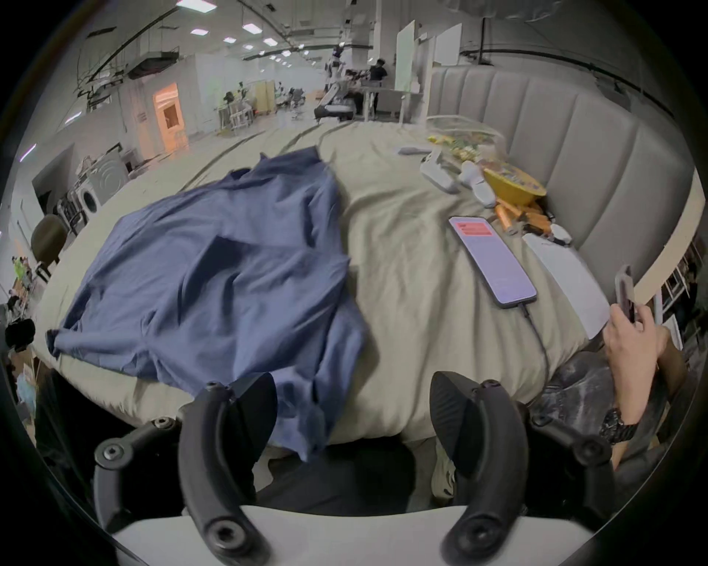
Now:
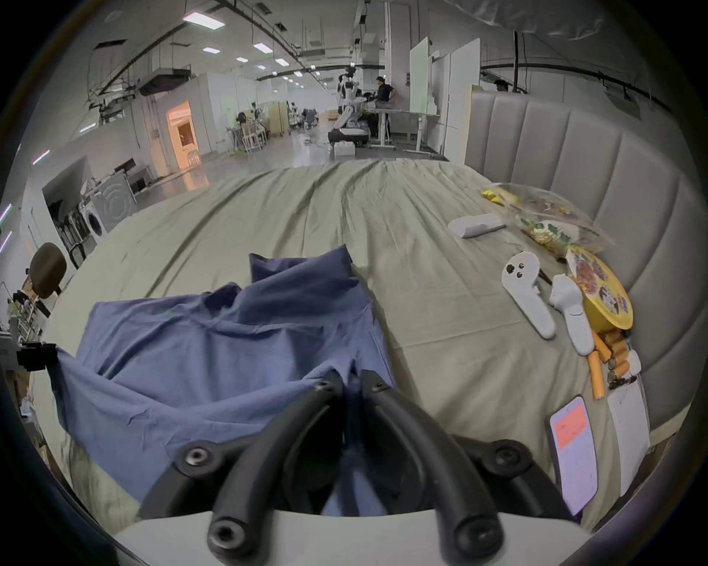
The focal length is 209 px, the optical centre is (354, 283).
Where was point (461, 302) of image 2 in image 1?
[385, 173]
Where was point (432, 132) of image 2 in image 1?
[416, 111]
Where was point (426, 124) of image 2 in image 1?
[410, 102]
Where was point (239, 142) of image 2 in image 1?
[226, 121]
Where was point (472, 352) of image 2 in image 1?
[387, 187]
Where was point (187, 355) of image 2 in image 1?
[213, 201]
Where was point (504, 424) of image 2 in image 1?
[407, 213]
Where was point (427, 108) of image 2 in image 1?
[411, 87]
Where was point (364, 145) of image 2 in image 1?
[349, 121]
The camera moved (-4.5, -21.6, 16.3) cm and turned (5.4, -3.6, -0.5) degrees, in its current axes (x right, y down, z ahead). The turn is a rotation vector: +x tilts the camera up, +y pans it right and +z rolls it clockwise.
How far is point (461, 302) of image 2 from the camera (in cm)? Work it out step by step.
Match in image 1: (385, 173)
Lens distortion: too large to triangulate
Depth by eye ≈ 24.6 cm
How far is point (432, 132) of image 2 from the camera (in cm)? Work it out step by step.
Match in image 1: (416, 111)
Lens distortion: too large to triangulate
Depth by eye ≈ 281.0 cm
